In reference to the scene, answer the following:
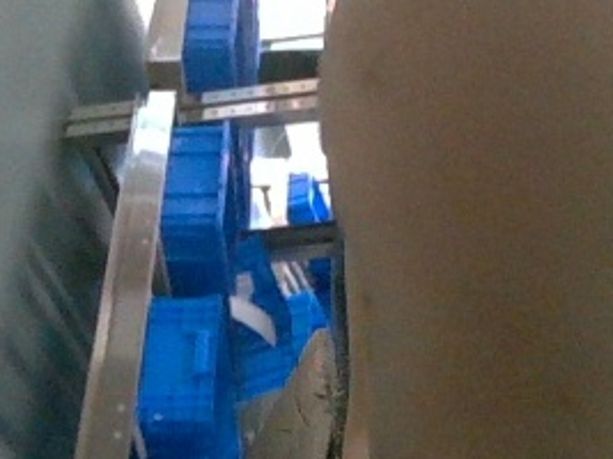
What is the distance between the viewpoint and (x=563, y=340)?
6.1cm

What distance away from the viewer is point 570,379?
0.205ft

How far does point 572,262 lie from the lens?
58 millimetres

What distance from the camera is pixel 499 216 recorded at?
0.059 meters

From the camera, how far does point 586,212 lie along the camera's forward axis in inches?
2.23

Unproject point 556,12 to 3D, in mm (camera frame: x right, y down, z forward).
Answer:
(15, -13, 55)

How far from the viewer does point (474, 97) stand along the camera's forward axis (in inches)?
2.27

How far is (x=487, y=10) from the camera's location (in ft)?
0.185

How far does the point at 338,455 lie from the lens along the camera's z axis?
0.083 m

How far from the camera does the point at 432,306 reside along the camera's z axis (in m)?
0.065
